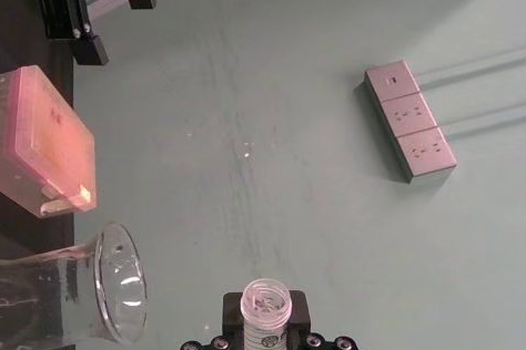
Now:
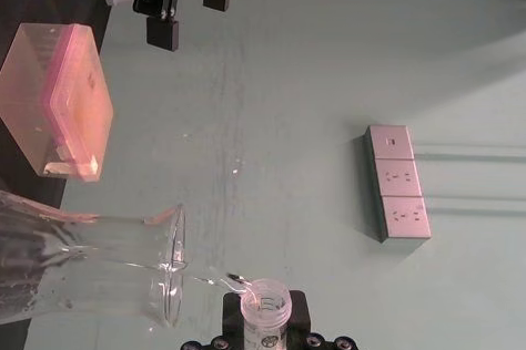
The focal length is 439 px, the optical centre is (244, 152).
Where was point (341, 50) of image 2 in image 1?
[319, 4]
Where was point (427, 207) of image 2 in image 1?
[446, 135]
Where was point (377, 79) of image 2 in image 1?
[363, 21]
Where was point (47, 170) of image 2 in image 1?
[44, 211]
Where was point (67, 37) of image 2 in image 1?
[16, 82]
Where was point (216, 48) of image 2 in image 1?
[196, 40]
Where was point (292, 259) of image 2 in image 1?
[324, 224]
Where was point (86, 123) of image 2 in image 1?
[62, 158]
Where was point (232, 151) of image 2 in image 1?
[238, 136]
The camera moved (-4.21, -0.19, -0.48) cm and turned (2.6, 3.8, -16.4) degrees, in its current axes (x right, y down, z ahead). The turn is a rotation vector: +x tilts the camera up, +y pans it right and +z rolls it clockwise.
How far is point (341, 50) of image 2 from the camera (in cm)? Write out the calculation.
Same point in image 1: (319, 4)
Lens distortion: small
Without the rotation = (319, 4) rotated by (-2.6, -3.8, 16.4) degrees = (324, 50)
Parallax in x = 324 - 341 = -17 px
Pixels from centre = 324 - 244 = 80 px
Depth = (focal length × move right - pixels from centre × move ahead) / parallax = (439 × (-4.21) - 80 × (-0.48)) / (-17) = (-1848.19 - (-38.4)) / (-17) = -1809.79 / (-17) = 106.5 cm
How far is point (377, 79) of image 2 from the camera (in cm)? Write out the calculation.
Same point in image 1: (363, 21)
Lens distortion: small
Without the rotation = (363, 21) rotated by (-2.6, -3.8, 16.4) degrees = (360, 78)
Parallax in x = 360 - 377 = -17 px
Pixels from centre = 360 - 244 = 116 px
Depth = (focal length × move right - pixels from centre × move ahead) / parallax = (439 × (-4.21) - 116 × (-0.48)) / (-17) = (-1848.19 - (-55.68)) / (-17) = -1792.51 / (-17) = 105.4 cm
